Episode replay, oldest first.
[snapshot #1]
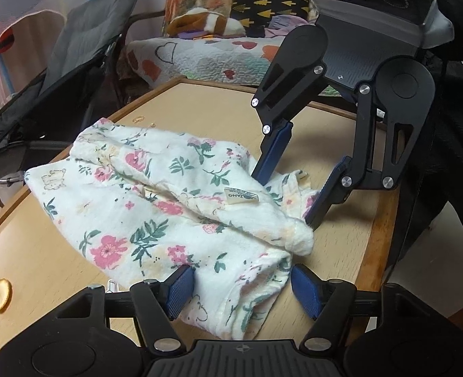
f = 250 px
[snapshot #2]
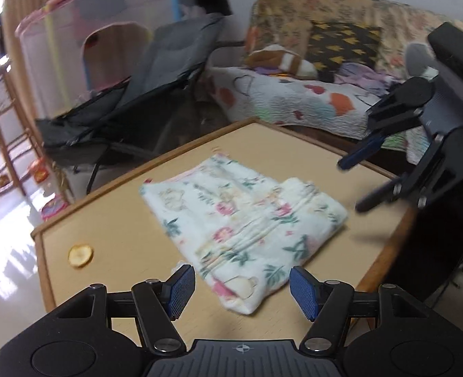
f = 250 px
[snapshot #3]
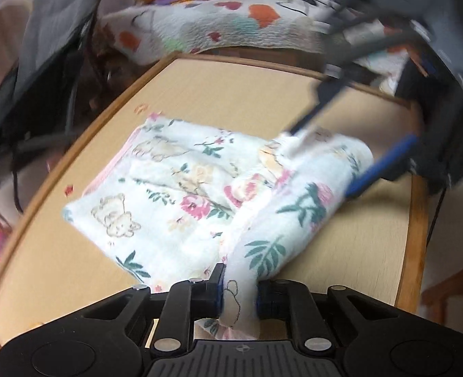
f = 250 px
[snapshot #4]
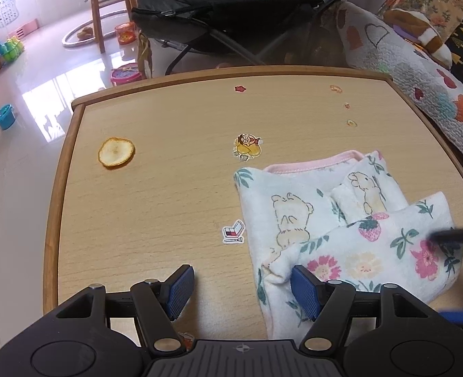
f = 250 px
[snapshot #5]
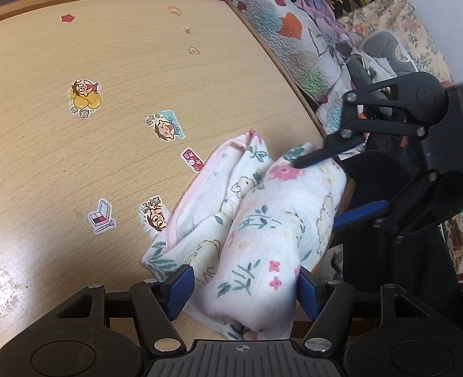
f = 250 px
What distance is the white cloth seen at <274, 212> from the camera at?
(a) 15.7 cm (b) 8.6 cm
(a)
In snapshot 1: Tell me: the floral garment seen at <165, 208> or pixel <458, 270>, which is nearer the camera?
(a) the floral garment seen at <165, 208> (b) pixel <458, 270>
(a)
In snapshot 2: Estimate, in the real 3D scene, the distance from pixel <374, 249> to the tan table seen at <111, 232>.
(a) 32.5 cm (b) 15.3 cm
(a)
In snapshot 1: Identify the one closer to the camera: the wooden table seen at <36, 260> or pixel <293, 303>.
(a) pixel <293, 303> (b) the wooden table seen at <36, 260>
(a)
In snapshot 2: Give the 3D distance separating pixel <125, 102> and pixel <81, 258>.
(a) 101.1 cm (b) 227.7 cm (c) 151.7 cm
(a)
